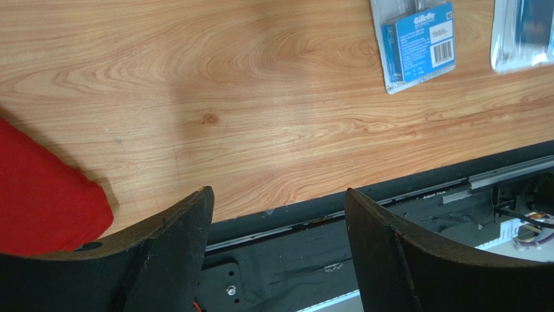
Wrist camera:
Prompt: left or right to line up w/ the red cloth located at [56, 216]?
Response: left

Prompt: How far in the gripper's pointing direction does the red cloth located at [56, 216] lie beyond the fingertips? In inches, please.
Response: 1.4 in

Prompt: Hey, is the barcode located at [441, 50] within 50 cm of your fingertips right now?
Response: yes

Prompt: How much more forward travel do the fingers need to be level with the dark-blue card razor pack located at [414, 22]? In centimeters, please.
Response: 23.1 cm

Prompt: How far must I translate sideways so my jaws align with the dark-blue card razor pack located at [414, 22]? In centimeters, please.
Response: right: 14.5 cm

